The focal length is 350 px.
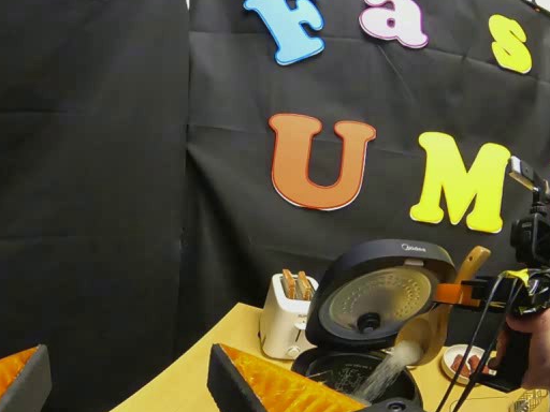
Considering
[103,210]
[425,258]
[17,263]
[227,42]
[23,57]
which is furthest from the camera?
[227,42]

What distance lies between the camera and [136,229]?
2.922 ft

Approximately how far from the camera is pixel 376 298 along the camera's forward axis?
493mm

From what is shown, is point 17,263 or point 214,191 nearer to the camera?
point 17,263

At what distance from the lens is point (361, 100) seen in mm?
983

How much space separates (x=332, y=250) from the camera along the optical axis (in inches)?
40.04

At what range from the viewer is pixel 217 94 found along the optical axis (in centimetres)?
101.0

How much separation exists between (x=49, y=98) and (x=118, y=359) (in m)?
0.92

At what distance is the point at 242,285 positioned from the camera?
3.566 feet

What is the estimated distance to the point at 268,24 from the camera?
97.7cm

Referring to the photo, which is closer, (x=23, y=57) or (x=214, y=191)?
(x=23, y=57)

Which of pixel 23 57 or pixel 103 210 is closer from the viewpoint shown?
pixel 23 57

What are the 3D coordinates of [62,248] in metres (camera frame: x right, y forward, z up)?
(-0.485, 0.678, -0.118)

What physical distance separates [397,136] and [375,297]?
65.2 cm

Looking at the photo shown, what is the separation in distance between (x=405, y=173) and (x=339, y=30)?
1.708 ft

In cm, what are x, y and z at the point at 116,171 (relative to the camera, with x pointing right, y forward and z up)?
(-39.5, 79.1, 10.3)

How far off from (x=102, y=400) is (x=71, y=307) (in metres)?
0.50

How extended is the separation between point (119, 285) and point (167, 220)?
0.886 ft

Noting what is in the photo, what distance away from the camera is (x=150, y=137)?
88.6cm

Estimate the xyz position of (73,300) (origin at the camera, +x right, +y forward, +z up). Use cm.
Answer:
(-49.4, 73.0, -28.6)

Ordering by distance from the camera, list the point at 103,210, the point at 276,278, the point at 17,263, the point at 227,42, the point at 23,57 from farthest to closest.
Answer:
1. the point at 227,42
2. the point at 276,278
3. the point at 103,210
4. the point at 17,263
5. the point at 23,57

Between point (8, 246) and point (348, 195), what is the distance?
0.90 m

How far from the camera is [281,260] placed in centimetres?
103.3
